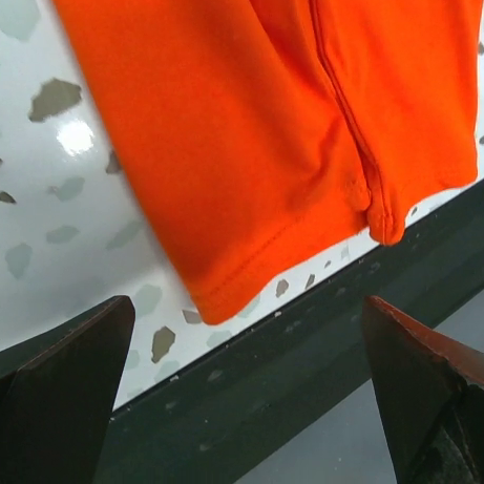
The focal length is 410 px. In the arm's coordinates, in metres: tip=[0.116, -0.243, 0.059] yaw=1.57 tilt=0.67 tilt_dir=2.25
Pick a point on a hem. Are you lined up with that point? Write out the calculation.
Hem: pixel (283, 255)
Where the gripper would land if lowered vertically: (196, 253)
Gap right in the image ~ 0.047 m
Gap up in the image ~ -0.014 m
Image right, in the arm's axes = (cos(yaw), sin(yaw)) = (cos(1.57), sin(1.57)) = (0.001, 1.000)
Image up, in the arm's axes = (-sin(yaw), cos(yaw)) = (-1.000, 0.001)
Move = gap right * image right + gap up * image up = 0.047 * (0.001, 1.000) + (-0.014) * (-1.000, 0.001) = (0.014, 0.047) m
New position = tip + move = (0.116, -0.243) + (0.014, 0.047) = (0.130, -0.196) m
Length of the move = sqrt(0.014**2 + 0.047**2) = 0.049 m
Lined up (within 0.02 m)? 0.049 >= 0.02, so no
